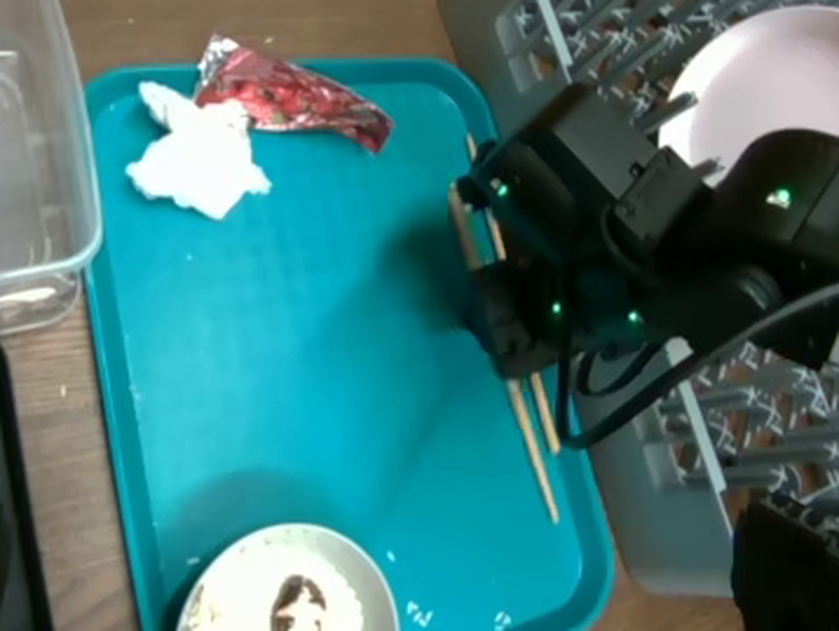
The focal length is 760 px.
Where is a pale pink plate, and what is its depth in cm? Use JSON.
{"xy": [807, 66], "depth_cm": 53.6}
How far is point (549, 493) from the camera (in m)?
0.522
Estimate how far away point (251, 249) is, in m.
0.496
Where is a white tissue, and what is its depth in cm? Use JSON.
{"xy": [198, 170], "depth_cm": 47.0}
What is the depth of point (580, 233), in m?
0.346
